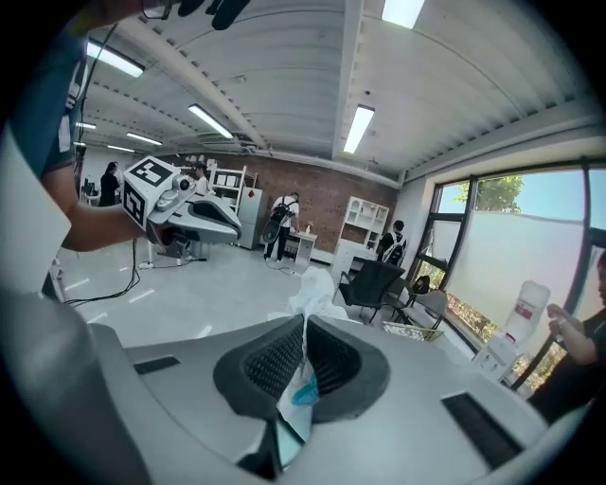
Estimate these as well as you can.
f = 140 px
Operator: So is the point at (289, 166) further from the camera than 5 metres, would you say? Yes or no?
Robot: No.
Operator: For the log: distance between the point at (289, 166) and the point at (401, 130)? [m]
Robot: 2.98
Operator: Between the point at (209, 291) and the point at (224, 131), what's the distance? [m]
Robot: 3.23
Operator: How much distance separates the camera from the point at (209, 291)? [m]
Robot: 1.79
